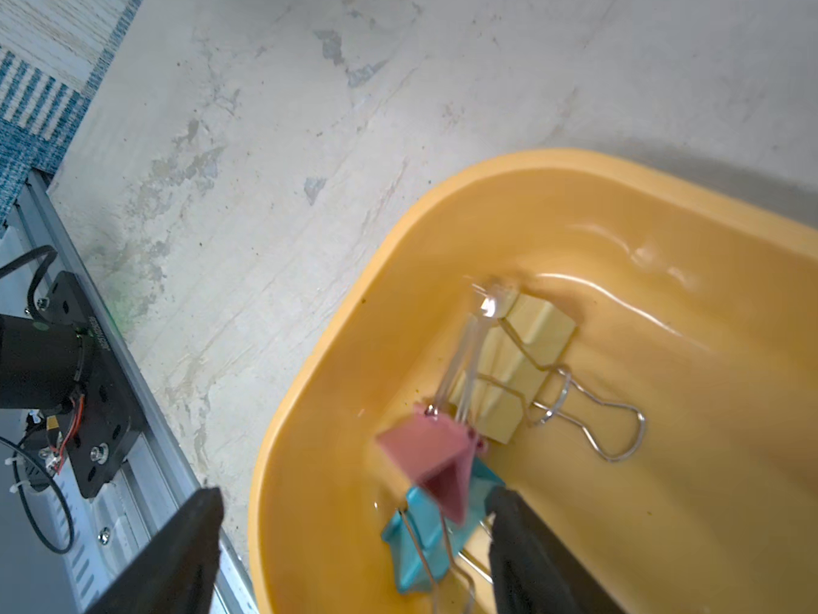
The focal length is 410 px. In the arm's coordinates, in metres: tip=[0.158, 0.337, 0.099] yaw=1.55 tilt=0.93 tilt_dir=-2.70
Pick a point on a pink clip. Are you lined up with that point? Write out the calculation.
Pink clip: pixel (428, 450)
Spot straight below the gripper: (442, 492)
Gap right in the image ≈ -0.004 m
Gap up in the image ≈ 0.013 m
Image right, in the arm's axes = (cos(yaw), sin(yaw)) = (cos(1.55), sin(1.55)) = (0.021, 1.000)
Image up, in the arm's axes = (-sin(yaw), cos(yaw)) = (-1.000, 0.021)
Move = gap right × image right + gap up × image up = -0.004 × (0.021, 1.000) + 0.013 × (-1.000, 0.021) = (-0.013, -0.004) m
Target = tip + move = (0.158, 0.337) + (-0.013, -0.004) = (0.145, 0.333) m
Distance to move = √((-0.013)² + (-0.004)²) = 0.014 m
Lined up (within 0.02 m)? 0.014 < 0.02, so yes
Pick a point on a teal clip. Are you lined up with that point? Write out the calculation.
Teal clip: pixel (408, 559)
Spot straight below the gripper: (442, 492)
Gap right in the image ≈ -0.020 m
Gap up in the image ≈ -0.023 m
Image right, in the arm's axes = (cos(yaw), sin(yaw)) = (cos(1.55), sin(1.55)) = (0.021, 1.000)
Image up, in the arm's axes = (-sin(yaw), cos(yaw)) = (-1.000, 0.021)
Move = gap right × image right + gap up × image up = -0.020 × (0.021, 1.000) + (-0.023) × (-1.000, 0.021) = (0.023, -0.020) m
Target = tip + move = (0.158, 0.337) + (0.023, -0.020) = (0.181, 0.317) m
Distance to move = √(0.023² + (-0.020)²) = 0.030 m
Lined up (within 0.02 m)? 0.030 ≥ 0.02, so no
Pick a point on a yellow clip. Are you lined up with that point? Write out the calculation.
Yellow clip: pixel (531, 352)
Spot straight below the gripper: (442, 492)
Gap right in the image ≈ 0.033 m
Gap up in the image ≈ 0.045 m
Image right, in the arm's axes = (cos(yaw), sin(yaw)) = (cos(1.55), sin(1.55)) = (0.021, 1.000)
Image up, in the arm's axes = (-sin(yaw), cos(yaw)) = (-1.000, 0.021)
Move = gap right × image right + gap up × image up = 0.033 × (0.021, 1.000) + 0.045 × (-1.000, 0.021) = (-0.044, 0.034) m
Target = tip + move = (0.158, 0.337) + (-0.044, 0.034) = (0.114, 0.371) m
Distance to move = √((-0.044)² + 0.034²) = 0.056 m
Lined up (within 0.02 m)? 0.056 ≥ 0.02, so no
